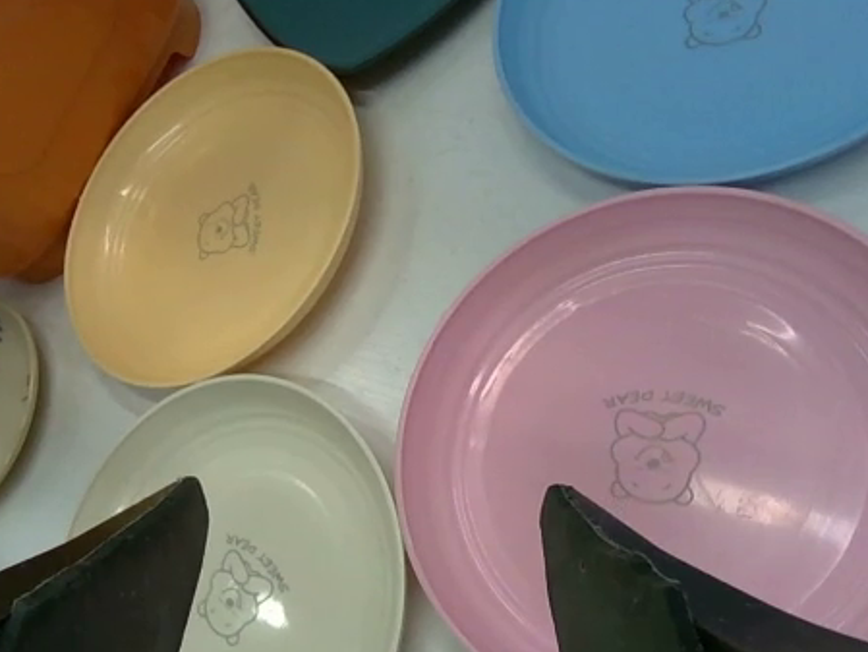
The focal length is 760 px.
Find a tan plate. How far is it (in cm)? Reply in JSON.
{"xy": [217, 211], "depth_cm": 43.5}
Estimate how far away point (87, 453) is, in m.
0.43
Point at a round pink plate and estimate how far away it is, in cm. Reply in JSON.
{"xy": [716, 360], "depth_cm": 28.7}
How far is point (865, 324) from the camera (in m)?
0.27
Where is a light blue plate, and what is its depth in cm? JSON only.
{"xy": [664, 60], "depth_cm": 33.0}
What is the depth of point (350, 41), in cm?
39.8
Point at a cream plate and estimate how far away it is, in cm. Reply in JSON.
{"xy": [290, 647], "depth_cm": 33.8}
